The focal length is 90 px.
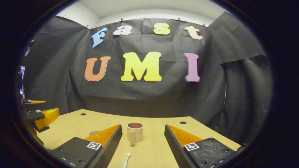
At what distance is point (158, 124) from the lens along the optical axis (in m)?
0.561

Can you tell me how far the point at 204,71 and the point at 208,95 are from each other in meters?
0.270

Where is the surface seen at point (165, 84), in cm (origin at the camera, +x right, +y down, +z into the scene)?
(13.2, 0.7, 71.5)

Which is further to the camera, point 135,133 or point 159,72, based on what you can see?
point 159,72

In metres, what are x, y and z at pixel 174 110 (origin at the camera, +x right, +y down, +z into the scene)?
(0.236, 0.274, 0.719)

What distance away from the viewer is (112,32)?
824 millimetres

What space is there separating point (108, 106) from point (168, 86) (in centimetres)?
58.8

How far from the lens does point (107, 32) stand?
2.703ft

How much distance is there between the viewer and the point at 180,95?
0.707m

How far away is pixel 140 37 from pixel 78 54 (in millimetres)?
819

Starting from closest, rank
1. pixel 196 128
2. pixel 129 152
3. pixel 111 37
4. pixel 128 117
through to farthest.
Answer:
pixel 129 152 < pixel 196 128 < pixel 128 117 < pixel 111 37

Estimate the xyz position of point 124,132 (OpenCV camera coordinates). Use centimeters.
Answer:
(-14.3, 32.1, 40.8)

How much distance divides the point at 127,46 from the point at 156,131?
2.955 feet

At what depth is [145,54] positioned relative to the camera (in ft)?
2.520

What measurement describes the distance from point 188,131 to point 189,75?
0.506m

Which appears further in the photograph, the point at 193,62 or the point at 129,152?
the point at 193,62

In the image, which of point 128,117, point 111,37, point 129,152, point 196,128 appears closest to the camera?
point 129,152

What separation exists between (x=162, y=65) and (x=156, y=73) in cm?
10.1

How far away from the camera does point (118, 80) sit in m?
0.743

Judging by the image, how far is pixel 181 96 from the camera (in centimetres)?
70.8

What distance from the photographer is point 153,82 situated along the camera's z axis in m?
0.728

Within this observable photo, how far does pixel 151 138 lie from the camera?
36.5cm
